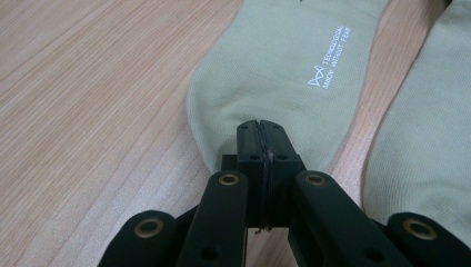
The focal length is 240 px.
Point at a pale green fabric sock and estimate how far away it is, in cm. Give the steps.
Location: (280, 72)
Opposite edges: (191, 85), (361, 85)
Size in pixels = 361 − 191 = 170 px
Real size ≈ 8.6 cm
Depth = focal length × real size ÷ size in pixels = 240 × 8.6 ÷ 170 = 12.1 cm
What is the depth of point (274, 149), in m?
0.080
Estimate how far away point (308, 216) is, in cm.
6.1
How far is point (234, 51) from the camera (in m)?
0.124
